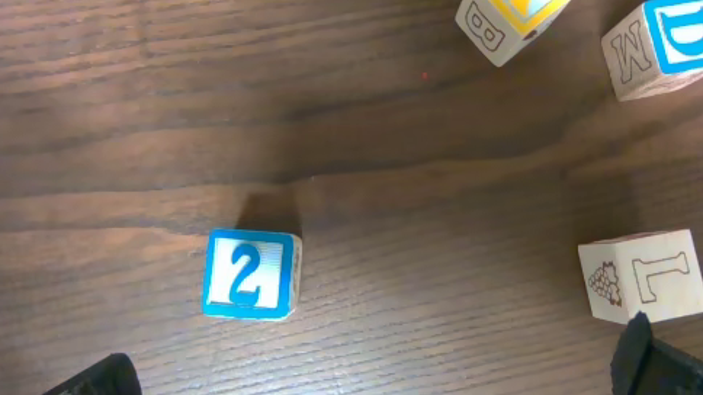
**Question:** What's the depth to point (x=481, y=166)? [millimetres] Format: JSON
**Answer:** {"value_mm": 201}

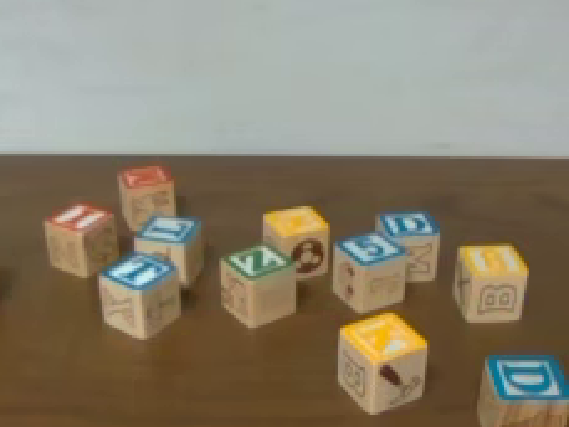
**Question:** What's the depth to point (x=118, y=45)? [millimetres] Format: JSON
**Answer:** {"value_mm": 592}

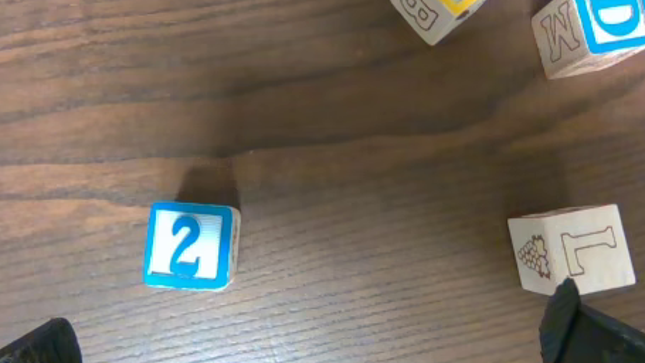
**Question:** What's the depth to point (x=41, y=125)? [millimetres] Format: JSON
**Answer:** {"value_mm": 191}

